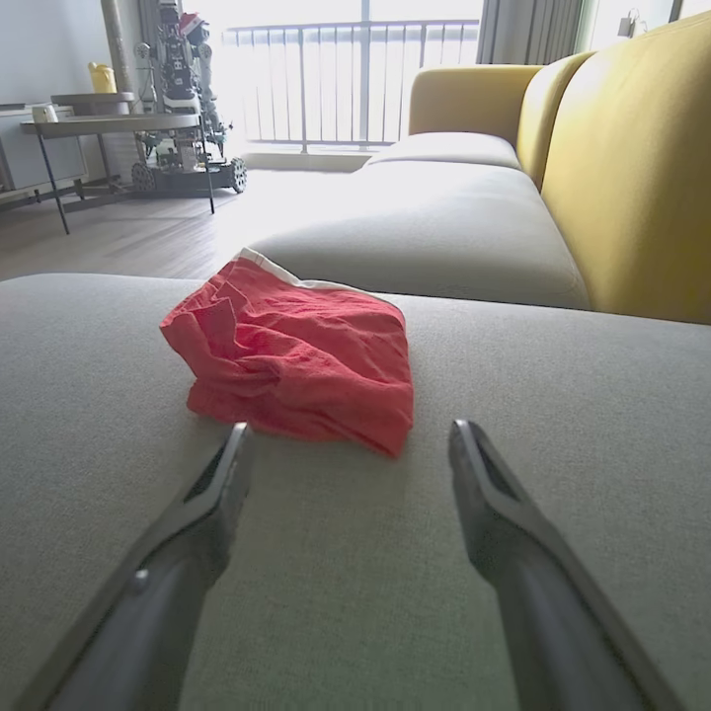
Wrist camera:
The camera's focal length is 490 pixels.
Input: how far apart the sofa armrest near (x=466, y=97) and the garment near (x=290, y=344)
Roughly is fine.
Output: roughly 2.9 metres
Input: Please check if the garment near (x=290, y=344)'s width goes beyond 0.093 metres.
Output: yes
